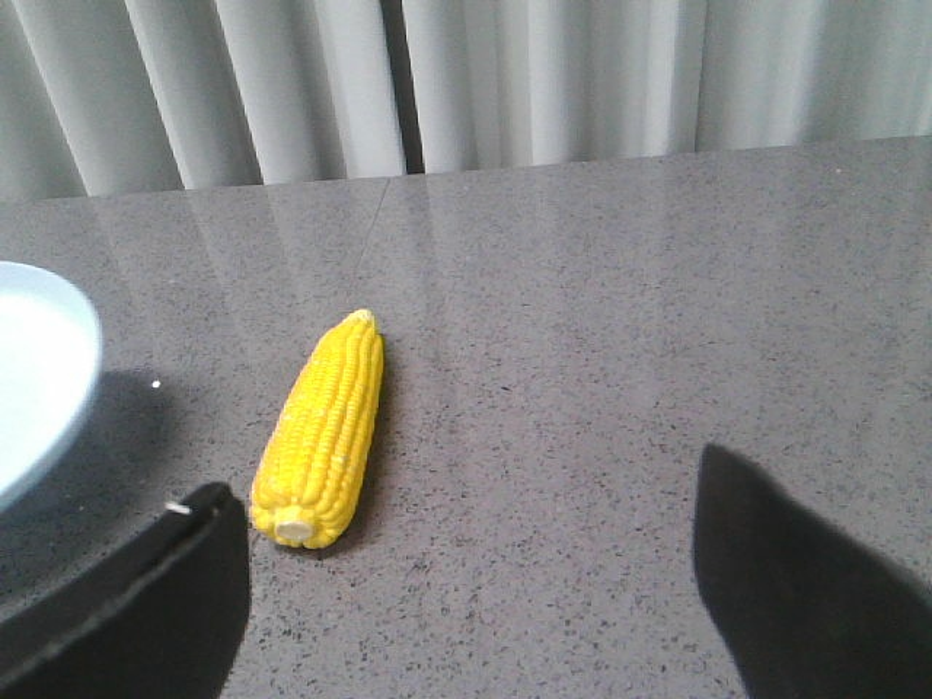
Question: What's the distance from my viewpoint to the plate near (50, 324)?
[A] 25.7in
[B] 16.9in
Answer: [B] 16.9in

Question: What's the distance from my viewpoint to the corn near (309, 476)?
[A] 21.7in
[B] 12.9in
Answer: [B] 12.9in

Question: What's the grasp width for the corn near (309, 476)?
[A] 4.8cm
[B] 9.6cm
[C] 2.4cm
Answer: [A] 4.8cm

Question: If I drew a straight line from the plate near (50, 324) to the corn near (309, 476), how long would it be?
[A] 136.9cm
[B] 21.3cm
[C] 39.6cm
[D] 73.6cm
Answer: [B] 21.3cm

